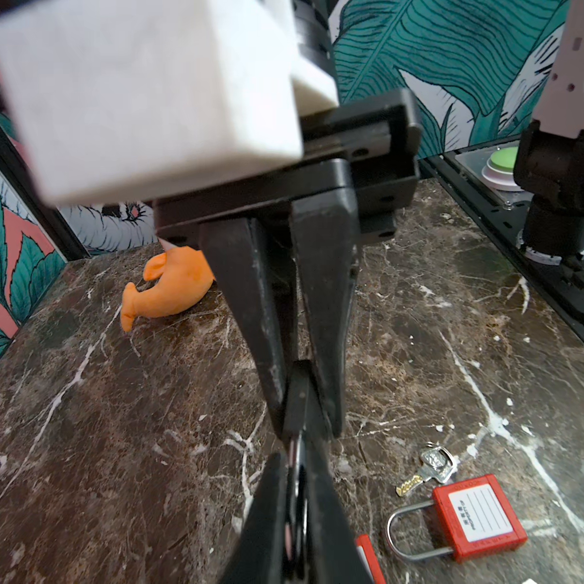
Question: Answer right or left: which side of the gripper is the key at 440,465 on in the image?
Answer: right

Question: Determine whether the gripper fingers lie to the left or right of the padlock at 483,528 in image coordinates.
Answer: left

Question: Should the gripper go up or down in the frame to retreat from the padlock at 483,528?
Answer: up

